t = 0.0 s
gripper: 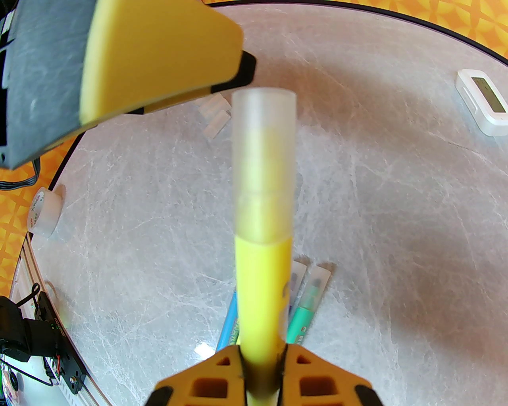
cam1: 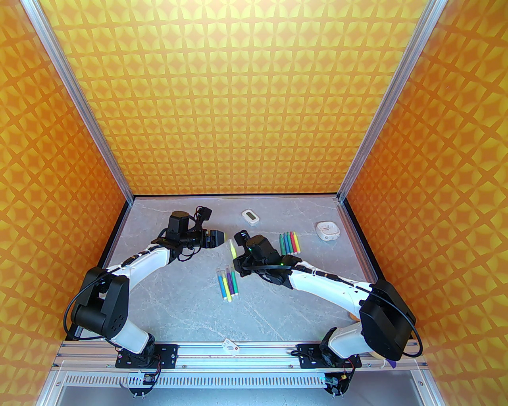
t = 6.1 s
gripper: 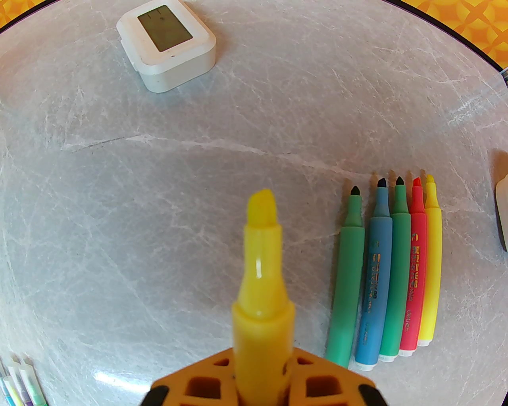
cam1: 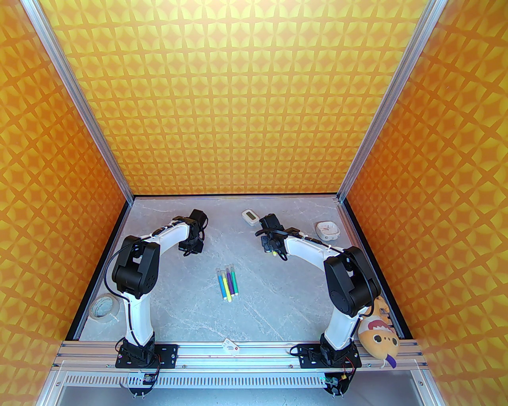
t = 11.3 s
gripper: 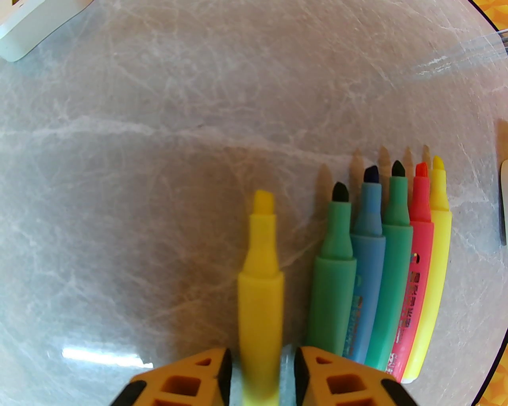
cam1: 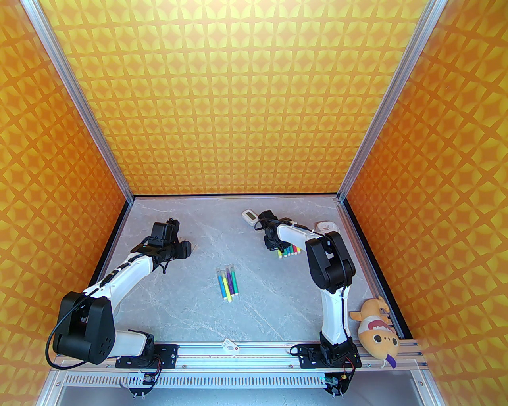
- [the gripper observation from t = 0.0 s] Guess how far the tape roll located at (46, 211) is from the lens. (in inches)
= 14.4
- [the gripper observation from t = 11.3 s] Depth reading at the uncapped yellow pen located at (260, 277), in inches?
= 3.1
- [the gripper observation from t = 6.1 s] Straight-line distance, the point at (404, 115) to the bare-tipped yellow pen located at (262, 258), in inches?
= 7.4
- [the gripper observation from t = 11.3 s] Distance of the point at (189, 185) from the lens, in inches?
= 3.3
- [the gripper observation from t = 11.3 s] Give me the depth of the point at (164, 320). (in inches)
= 3.3
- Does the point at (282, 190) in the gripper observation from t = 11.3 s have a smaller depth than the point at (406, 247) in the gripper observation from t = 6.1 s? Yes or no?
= yes
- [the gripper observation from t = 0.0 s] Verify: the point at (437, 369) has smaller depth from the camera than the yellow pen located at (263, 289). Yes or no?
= no
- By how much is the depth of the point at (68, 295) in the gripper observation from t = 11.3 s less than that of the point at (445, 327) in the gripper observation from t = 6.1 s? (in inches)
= 3.2
